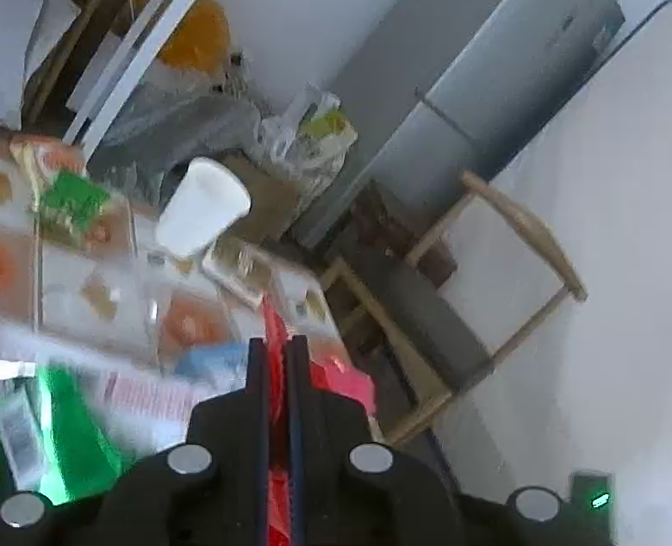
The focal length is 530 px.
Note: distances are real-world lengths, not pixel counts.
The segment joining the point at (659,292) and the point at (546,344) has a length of 1.2 feet.
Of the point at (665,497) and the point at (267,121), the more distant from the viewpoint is the point at (267,121).
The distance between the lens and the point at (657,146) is 4.9 feet.
